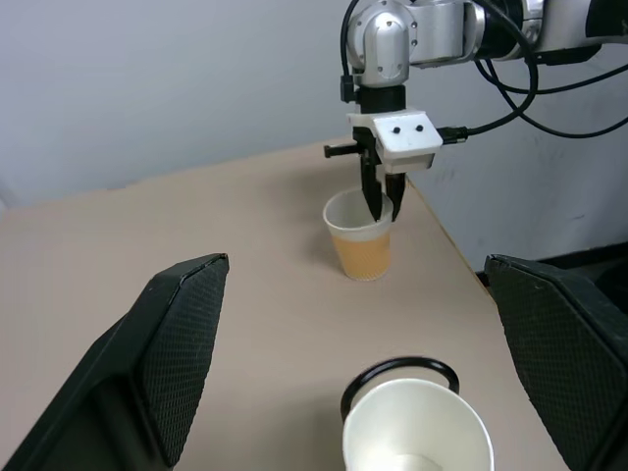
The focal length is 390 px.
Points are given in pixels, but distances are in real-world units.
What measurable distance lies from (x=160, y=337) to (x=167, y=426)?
0.055ft

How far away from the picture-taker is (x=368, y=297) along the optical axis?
0.404 meters

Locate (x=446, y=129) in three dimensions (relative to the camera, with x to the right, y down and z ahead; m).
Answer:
(0.114, -0.093, 0.330)

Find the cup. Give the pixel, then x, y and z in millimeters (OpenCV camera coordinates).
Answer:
(360,246), at (47, 10, 394)

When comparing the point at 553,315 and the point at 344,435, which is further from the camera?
the point at 344,435

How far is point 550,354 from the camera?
0.243ft

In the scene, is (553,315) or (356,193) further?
(356,193)

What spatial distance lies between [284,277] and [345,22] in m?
0.265

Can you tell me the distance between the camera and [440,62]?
353 mm

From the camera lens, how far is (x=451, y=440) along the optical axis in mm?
226

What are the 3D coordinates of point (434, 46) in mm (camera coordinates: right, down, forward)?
(105, -168, 338)

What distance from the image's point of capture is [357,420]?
220 millimetres

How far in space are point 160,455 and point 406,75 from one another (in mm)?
340

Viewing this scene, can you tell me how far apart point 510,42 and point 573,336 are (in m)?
0.359

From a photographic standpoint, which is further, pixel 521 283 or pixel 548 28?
pixel 548 28

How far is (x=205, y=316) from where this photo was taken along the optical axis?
0.085m

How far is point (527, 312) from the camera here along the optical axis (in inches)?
3.25

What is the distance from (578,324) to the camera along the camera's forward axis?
0.066 metres
